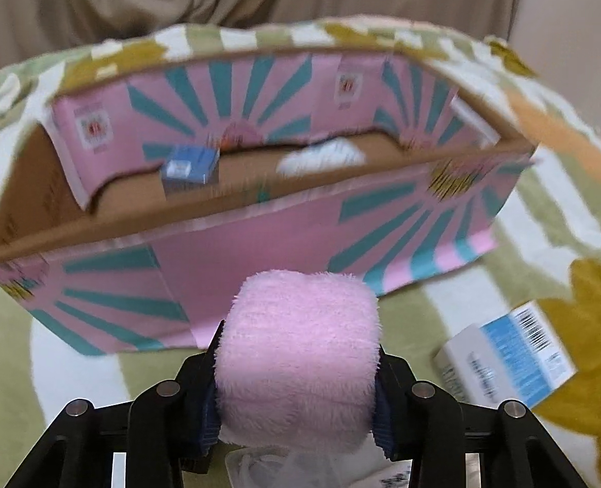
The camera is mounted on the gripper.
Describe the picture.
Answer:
A black gripper holds a fluffy pink item in front of an open pink-and-teal cardboard box on a patterned cover, with a small blue and white carton to the right.
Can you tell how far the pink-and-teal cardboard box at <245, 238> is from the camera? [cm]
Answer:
12.2 cm
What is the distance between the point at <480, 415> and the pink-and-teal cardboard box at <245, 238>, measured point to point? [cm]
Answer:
10.2 cm
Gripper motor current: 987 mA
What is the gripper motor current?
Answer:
The gripper motor current is 987 mA.
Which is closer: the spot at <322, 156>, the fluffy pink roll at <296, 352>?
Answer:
the fluffy pink roll
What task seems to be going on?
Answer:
The gripper seems to be moving a fluffy item into or out of an open box.
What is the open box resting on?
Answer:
The open box is resting on a patterned fabric cover.
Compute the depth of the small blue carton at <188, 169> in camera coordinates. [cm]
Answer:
21.0 cm
